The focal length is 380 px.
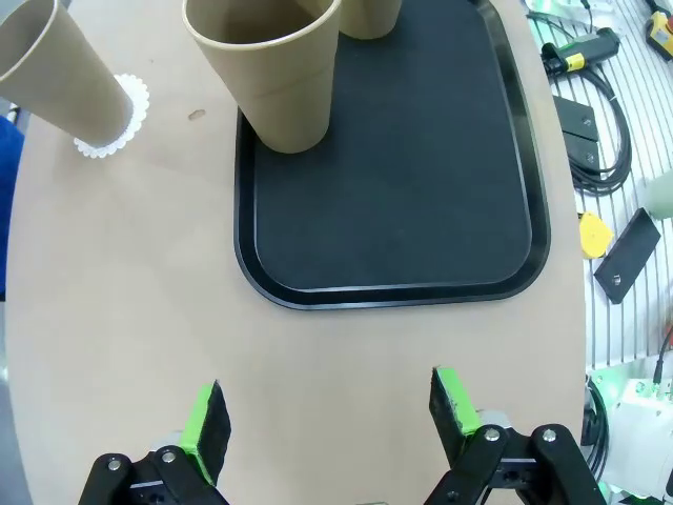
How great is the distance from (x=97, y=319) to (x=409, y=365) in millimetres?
279

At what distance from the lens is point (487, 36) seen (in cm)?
32.8

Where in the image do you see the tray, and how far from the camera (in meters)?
(421, 210), 0.306 meters

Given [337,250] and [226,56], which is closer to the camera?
[226,56]

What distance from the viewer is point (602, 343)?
1.412ft

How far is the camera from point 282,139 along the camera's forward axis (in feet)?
0.925

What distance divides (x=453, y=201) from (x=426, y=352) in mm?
127

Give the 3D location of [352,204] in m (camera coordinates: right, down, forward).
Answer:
(0.015, -0.042, 0.307)

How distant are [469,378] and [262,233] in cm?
20.8

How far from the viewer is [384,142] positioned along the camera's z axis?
31.4 cm

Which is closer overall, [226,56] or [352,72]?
[226,56]

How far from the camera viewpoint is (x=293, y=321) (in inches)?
11.76

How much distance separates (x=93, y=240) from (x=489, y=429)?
0.351 meters

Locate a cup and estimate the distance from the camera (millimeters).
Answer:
(268,63), 171 millimeters

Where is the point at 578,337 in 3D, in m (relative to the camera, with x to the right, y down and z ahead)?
(0.223, 0.073, 0.293)

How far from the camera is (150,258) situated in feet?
1.004

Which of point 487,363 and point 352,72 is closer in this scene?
point 487,363

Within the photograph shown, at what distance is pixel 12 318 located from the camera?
0.301 meters

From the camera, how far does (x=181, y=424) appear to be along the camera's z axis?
11.33 inches
